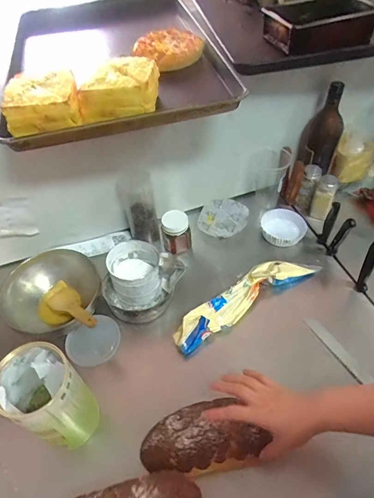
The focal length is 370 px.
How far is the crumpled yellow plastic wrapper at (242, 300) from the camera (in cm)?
80.2
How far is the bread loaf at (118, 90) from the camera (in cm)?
62.7
